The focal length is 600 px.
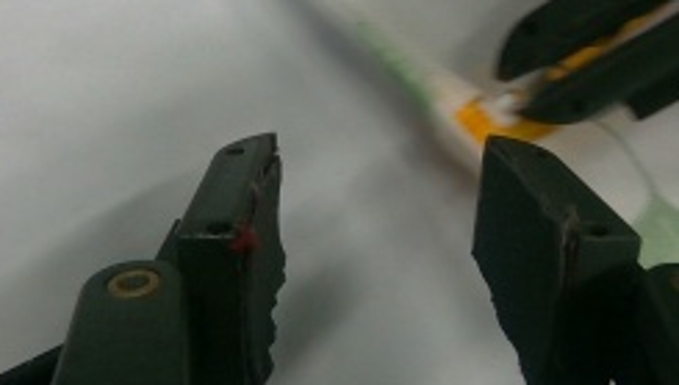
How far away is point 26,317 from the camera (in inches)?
4.79

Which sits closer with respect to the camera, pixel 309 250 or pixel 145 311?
pixel 145 311

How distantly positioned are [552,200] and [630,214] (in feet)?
0.303

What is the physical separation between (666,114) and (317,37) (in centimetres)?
9.8

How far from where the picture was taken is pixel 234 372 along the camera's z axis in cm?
7.5

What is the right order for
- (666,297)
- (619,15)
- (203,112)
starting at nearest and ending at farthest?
(666,297) → (619,15) → (203,112)

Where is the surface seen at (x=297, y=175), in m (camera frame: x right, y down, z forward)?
(-0.010, -0.004, 0.141)

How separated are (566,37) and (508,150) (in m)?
0.044

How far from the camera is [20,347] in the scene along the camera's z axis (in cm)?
12.0

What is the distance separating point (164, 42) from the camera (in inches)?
5.66

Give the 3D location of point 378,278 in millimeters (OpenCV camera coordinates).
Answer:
(9, 19, 138)

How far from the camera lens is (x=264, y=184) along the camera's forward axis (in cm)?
8.7

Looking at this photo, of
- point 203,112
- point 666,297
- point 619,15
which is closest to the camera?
point 666,297

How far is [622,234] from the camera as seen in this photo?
70 millimetres

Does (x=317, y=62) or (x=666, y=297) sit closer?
(x=666, y=297)

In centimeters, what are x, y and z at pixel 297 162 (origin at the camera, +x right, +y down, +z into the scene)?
(-1.0, -0.7, 14.3)

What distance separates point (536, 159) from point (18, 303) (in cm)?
10.4

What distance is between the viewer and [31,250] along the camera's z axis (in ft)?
0.411

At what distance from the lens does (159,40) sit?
0.471 ft

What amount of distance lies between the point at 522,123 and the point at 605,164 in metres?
0.038

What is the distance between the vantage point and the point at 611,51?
119 mm

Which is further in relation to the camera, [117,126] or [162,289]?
[117,126]

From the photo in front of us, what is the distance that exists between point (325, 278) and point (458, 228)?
35mm
